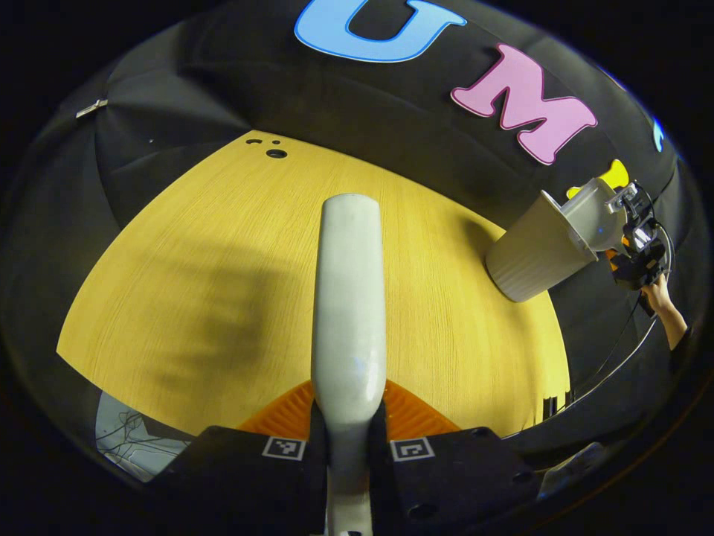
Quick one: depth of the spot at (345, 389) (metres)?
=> approx. 0.096m
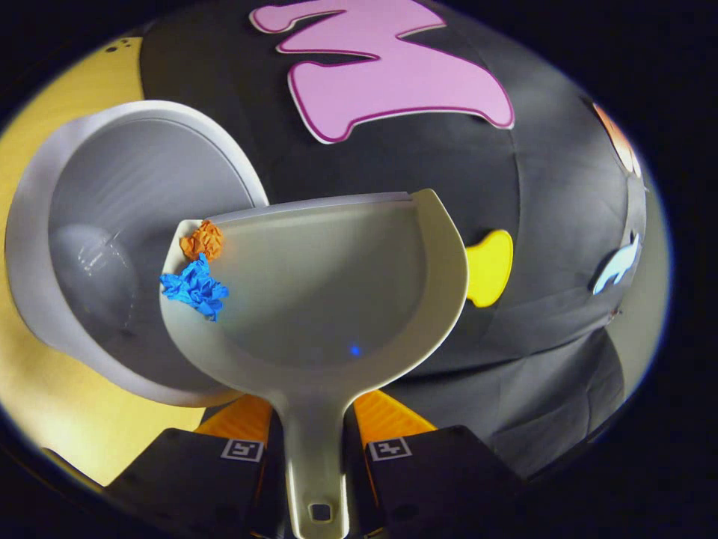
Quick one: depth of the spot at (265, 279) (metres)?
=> approx. 0.165m
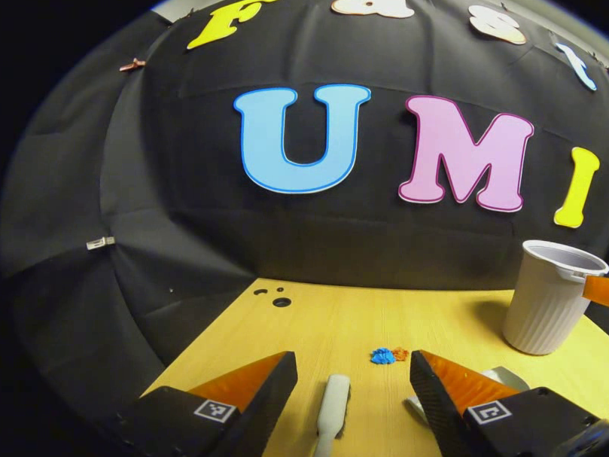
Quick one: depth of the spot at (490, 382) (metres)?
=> approx. 0.066m
